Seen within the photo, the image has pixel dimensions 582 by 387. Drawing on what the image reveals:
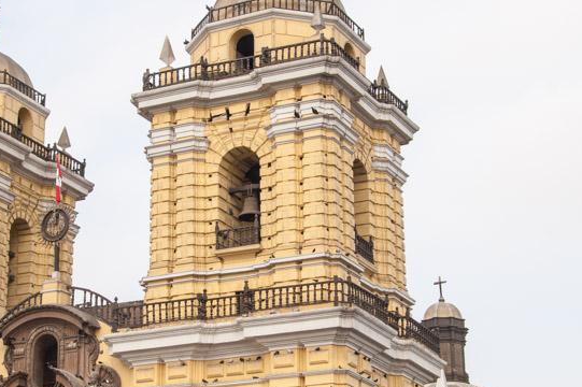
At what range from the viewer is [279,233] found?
114 feet

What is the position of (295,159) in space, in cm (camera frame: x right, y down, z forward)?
(11, -86, 3529)

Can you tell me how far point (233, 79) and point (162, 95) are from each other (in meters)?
2.02

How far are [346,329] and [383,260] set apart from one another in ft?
15.8

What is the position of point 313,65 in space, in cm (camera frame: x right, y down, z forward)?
(58, -330, 3566)

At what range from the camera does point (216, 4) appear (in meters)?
39.3

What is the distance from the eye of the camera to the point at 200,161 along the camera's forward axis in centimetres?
3678

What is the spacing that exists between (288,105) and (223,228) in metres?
3.65

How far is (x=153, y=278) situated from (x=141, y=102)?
5020 mm

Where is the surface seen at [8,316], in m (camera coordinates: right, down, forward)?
(-7.74, 3.37, 37.64)

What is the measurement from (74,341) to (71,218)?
24.4 feet

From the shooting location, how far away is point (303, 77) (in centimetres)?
3578

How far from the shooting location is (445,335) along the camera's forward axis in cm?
6411

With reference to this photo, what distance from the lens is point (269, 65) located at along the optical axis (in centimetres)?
3637

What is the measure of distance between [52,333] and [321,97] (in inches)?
380

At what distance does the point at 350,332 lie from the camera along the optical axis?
108 ft

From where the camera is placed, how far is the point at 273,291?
34.2 meters

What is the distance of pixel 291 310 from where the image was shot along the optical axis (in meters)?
33.5
